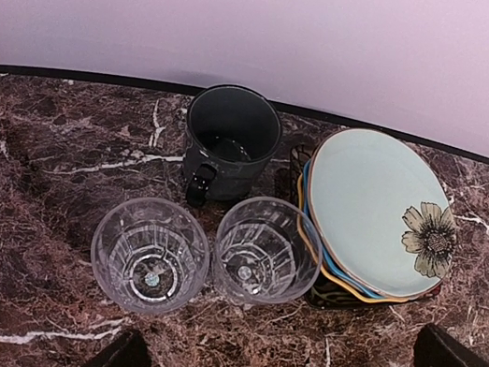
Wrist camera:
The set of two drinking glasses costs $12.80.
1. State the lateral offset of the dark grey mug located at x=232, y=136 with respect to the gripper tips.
left 5.3 cm
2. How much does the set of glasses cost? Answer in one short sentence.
The set of glasses costs $12.80.
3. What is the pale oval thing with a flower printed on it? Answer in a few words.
The top plate in a stack
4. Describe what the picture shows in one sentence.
A dark mug, two clear glasses and a stack of plates or boards with a flower design on top sit on a reddish-brown marbled surface beside a pale wall.
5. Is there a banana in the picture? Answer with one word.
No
